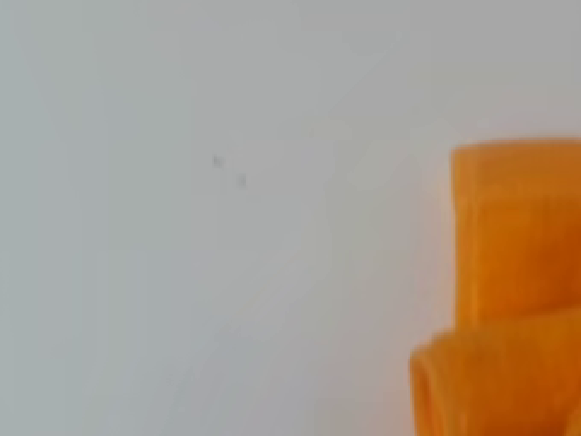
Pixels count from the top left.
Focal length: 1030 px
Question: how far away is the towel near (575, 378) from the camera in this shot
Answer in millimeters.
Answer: 244 mm.

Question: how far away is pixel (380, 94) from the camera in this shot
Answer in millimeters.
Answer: 293 mm.

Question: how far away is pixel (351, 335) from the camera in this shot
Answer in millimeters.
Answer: 284 mm.

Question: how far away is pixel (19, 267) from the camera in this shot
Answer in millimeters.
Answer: 274 mm.

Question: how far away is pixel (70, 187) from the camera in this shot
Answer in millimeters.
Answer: 278 mm.

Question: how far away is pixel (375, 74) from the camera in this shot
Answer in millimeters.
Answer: 293 mm.

